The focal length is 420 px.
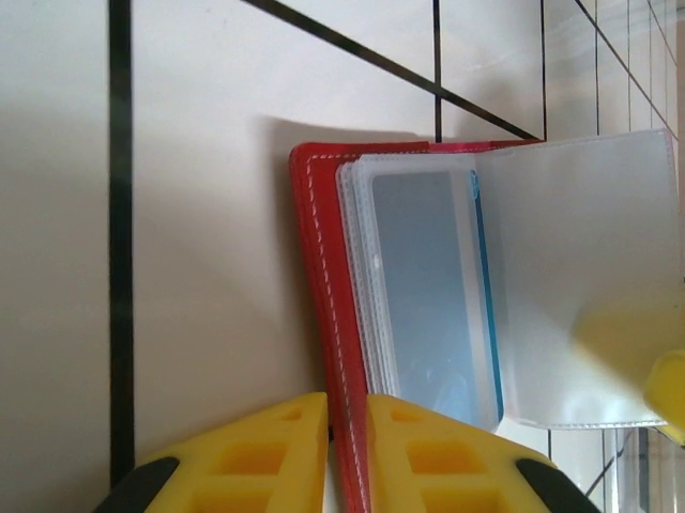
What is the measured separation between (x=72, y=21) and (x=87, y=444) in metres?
0.067

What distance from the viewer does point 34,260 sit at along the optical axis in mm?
63

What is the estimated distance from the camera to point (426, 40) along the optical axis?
0.451 ft

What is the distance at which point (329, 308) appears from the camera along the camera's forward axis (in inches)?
3.70

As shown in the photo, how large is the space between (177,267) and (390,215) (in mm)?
52

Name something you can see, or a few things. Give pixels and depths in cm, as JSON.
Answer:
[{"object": "pale grey-blue credit card", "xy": [422, 289], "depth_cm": 11.3}]

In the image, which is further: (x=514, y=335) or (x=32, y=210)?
(x=514, y=335)

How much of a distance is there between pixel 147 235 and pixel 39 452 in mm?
37

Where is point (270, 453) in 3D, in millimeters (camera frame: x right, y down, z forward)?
(-12, 33, 71)

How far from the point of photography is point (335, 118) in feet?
0.353

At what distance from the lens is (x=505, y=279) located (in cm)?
13.7

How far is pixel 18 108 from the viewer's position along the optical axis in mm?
62

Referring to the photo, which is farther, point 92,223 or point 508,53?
point 508,53

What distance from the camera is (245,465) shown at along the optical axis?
2.84 inches

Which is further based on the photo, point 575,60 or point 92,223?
point 575,60

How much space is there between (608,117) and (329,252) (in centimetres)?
30.6

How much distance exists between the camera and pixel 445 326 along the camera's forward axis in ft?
0.393

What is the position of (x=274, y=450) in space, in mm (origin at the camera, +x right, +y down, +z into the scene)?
(-11, 32, 70)
